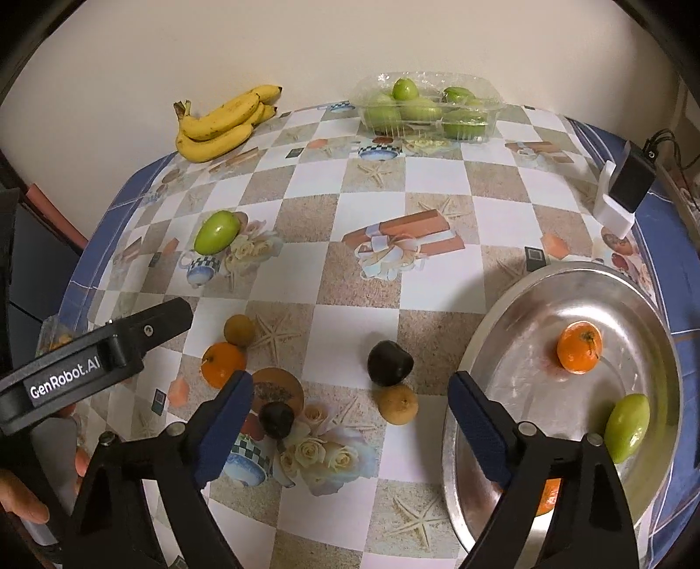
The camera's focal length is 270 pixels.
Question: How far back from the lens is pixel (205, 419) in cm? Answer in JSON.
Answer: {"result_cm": 6.9}

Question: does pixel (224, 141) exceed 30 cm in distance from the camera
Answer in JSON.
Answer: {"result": true}

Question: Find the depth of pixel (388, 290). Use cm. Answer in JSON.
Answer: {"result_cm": 20.7}

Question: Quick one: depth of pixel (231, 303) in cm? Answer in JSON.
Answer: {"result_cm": 23.6}

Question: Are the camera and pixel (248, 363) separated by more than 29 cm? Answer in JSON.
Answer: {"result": false}

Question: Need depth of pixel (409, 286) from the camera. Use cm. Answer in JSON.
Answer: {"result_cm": 20.4}

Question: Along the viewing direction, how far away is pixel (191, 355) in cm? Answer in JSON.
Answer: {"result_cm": 22.1}

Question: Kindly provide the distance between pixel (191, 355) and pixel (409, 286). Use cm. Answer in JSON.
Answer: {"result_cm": 20.8}

